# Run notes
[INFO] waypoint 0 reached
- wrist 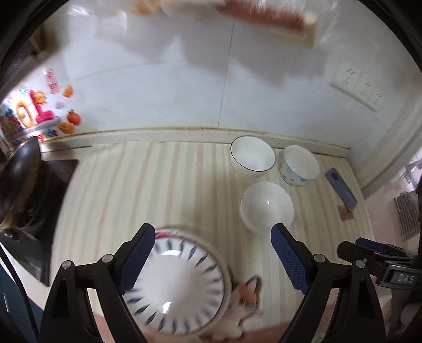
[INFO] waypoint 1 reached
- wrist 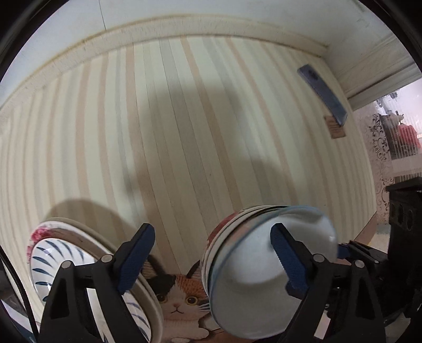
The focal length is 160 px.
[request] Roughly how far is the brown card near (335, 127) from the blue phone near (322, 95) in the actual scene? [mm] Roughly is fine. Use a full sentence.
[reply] The segment joining the brown card near (335, 127) and the blue phone near (322, 95) has a length of 72mm.
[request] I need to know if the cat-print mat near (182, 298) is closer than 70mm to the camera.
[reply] Nope.
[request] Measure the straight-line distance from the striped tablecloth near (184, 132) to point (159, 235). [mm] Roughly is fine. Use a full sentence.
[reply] The 3D distance between the striped tablecloth near (184, 132) and point (159, 235) comes to 120mm.
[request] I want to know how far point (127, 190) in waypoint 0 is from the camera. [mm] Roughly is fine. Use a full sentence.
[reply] Relative to the camera, point (127, 190) in waypoint 0 sits at a depth of 345mm.
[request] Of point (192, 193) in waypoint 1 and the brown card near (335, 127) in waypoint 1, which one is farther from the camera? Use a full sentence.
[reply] Ranking the brown card near (335, 127) in waypoint 1 and point (192, 193) in waypoint 1 by depth, the farther comes out as the brown card near (335, 127) in waypoint 1.
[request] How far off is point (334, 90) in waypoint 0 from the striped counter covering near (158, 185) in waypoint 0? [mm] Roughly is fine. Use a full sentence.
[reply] As the crow flies, the striped counter covering near (158, 185) in waypoint 0 to point (334, 90) in waypoint 0 is 510mm.
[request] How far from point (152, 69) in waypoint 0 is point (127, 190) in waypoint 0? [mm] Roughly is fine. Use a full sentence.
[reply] The 3D distance between point (127, 190) in waypoint 0 and point (152, 69) in waypoint 0 comes to 276mm.
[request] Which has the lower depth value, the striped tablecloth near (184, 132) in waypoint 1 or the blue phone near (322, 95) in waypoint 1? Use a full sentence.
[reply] Measured from the camera, the closer of the striped tablecloth near (184, 132) in waypoint 1 and the blue phone near (322, 95) in waypoint 1 is the striped tablecloth.
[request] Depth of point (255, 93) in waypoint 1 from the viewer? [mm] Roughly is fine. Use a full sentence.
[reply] In camera coordinates, point (255, 93) in waypoint 1 has a depth of 210mm.
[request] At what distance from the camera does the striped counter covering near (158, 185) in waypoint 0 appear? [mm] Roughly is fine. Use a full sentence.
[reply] The striped counter covering near (158, 185) in waypoint 0 has a depth from the camera of 361mm.
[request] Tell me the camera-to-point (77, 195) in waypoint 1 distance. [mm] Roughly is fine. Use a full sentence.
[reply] The camera is separated from point (77, 195) in waypoint 1 by 144mm.
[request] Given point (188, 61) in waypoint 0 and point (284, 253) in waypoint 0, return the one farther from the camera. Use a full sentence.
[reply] Between point (188, 61) in waypoint 0 and point (284, 253) in waypoint 0, the object deeper in the scene is point (188, 61) in waypoint 0.
